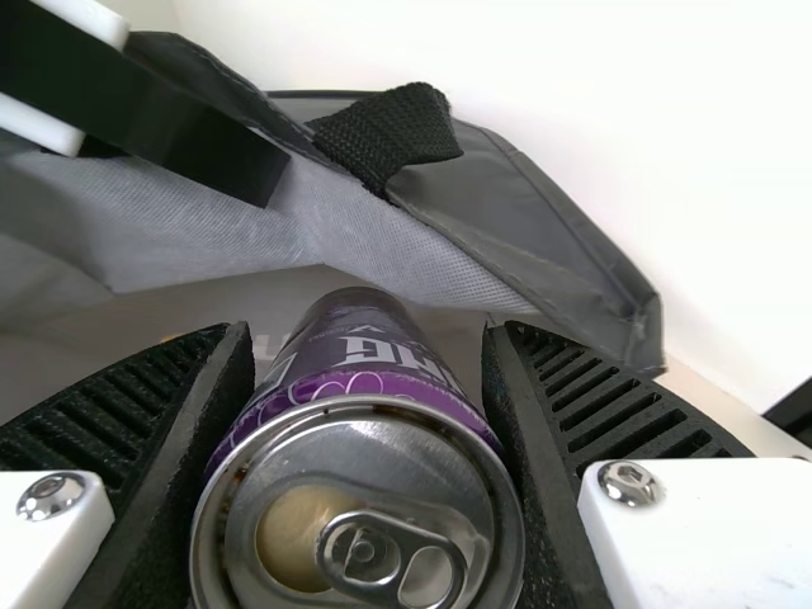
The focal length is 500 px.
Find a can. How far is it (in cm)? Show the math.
Pixel: (359, 491)
Edge pixels: (217, 448), (499, 448)
Size in the image = 499 - 217 = 282 px
Actual size: about 4.7 cm
Distance = focal length * actual size / size in the image = 500 * 4.7 / 282 = 8.3 cm
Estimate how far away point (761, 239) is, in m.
0.314
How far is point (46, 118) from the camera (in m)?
0.123
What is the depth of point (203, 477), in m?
0.083
